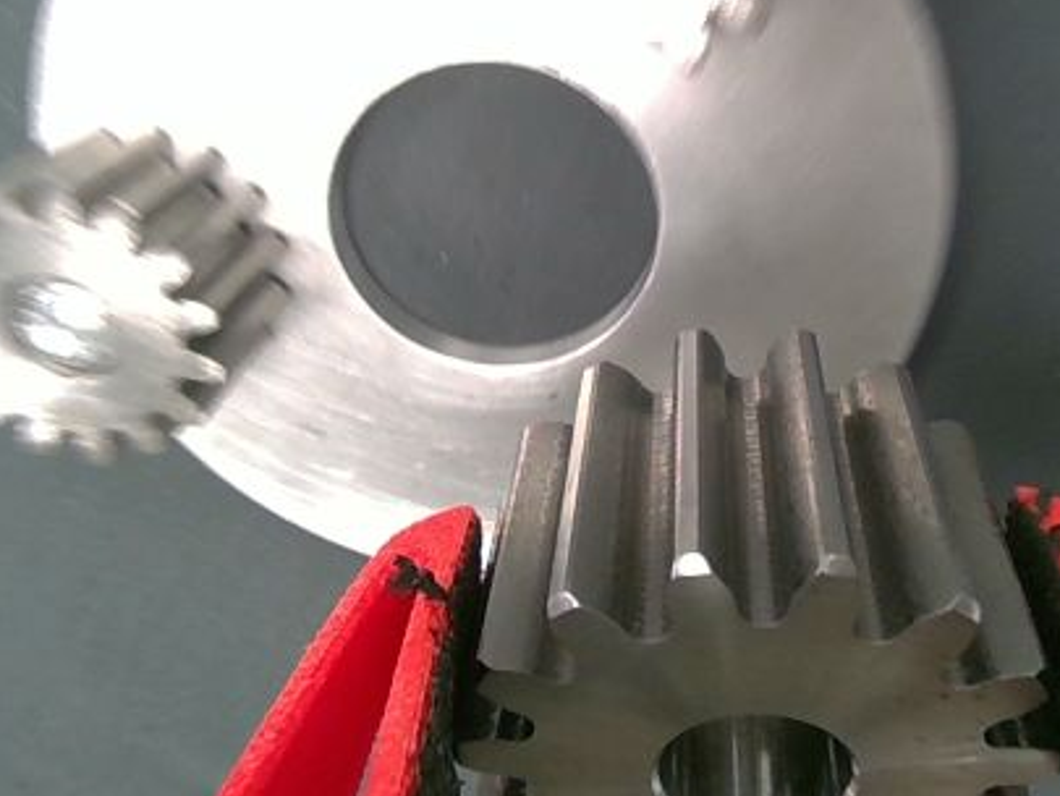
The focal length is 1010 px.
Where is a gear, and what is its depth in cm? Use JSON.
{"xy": [755, 650], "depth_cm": 7.3}
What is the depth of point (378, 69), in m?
0.14
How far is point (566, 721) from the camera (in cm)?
7.7
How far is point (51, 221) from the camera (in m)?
0.12
